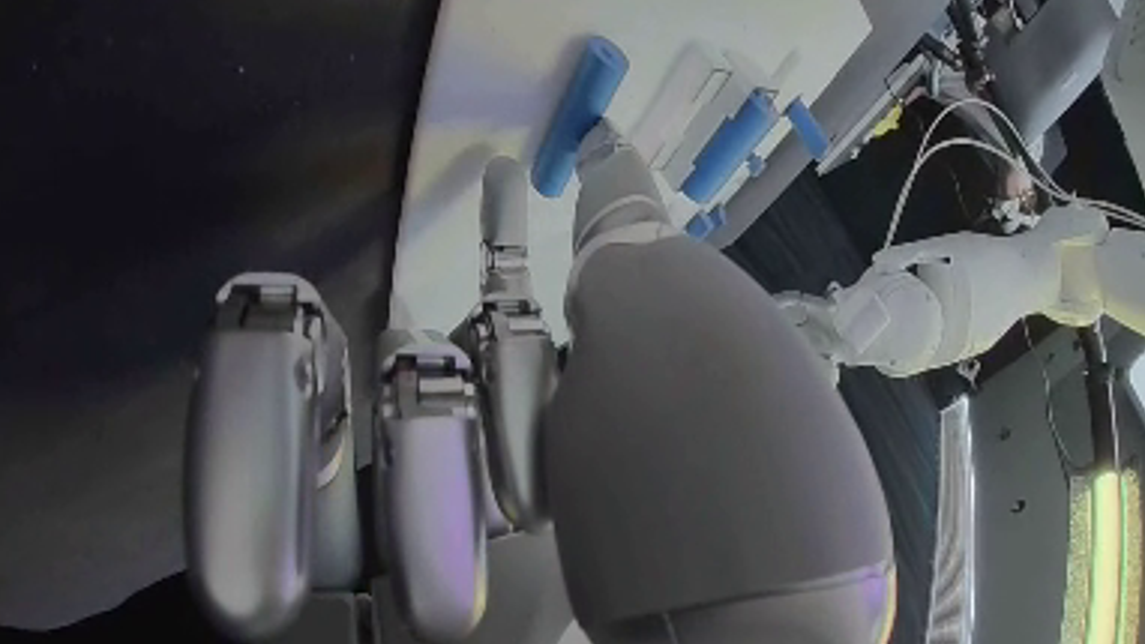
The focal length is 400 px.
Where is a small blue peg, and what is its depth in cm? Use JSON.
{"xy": [582, 118], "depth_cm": 12.8}
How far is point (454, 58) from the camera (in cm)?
9.3
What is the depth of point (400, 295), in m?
0.160
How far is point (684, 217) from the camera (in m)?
0.330
